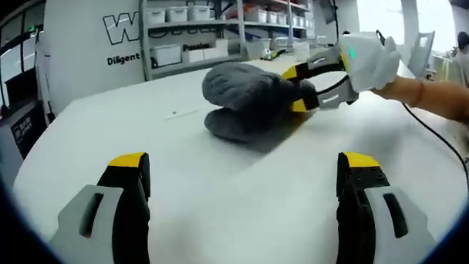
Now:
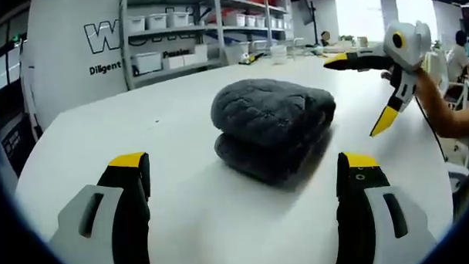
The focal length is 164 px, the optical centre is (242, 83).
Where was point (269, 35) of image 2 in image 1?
[290, 32]
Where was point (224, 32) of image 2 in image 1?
[246, 27]
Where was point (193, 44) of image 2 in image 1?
[213, 38]
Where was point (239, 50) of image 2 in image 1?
[260, 46]
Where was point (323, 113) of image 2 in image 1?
moved
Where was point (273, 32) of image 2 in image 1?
[294, 30]
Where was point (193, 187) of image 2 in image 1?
[209, 189]
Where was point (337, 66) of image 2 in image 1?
moved
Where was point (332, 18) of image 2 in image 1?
[353, 18]
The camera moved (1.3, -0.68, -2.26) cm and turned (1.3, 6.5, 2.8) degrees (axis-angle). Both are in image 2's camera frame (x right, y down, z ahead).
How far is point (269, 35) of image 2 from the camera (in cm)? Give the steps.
Match in image 1: (290, 32)
Lens distortion: small
With the camera's turn undone = (290, 32) rotated by (-1.3, -6.5, -2.8) degrees = (268, 36)
Shift in x = 268 - 269 = -1 px, too small to triangulate
Depth: about 360.6 cm
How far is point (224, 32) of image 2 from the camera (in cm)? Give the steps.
Match in image 1: (246, 27)
Lens distortion: small
With the camera's turn undone = (246, 27) rotated by (-1.3, -6.5, -2.8) degrees = (225, 31)
Shift in x = 225 - 224 = 1 px, too small to triangulate
Depth: about 353.0 cm
